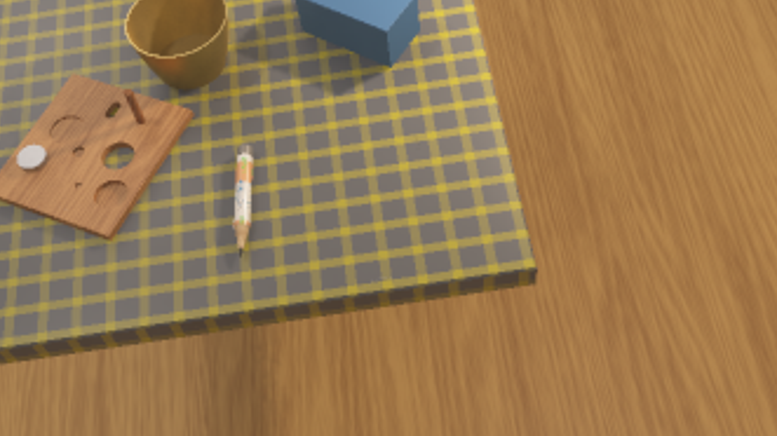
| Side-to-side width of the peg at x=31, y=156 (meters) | 0.029 |
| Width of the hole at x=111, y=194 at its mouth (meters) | 0.033 |
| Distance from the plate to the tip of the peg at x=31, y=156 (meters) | 0.007 |
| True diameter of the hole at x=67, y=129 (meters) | 0.035 |
